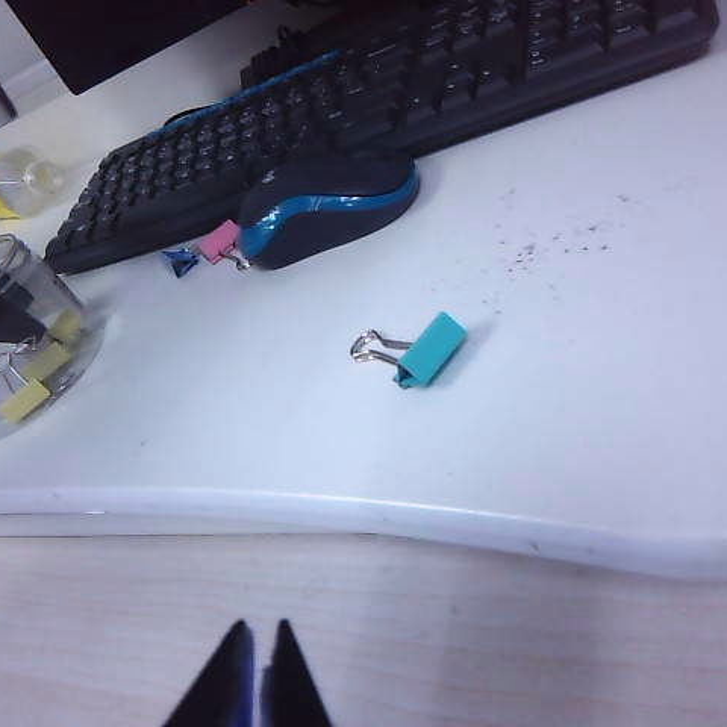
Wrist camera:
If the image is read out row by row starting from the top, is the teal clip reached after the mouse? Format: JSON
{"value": "yes"}
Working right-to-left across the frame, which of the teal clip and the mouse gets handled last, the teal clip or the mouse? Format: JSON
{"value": "the mouse"}
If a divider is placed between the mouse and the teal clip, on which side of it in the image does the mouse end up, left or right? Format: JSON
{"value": "left"}
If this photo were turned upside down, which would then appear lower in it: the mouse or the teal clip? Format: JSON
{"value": "the mouse"}
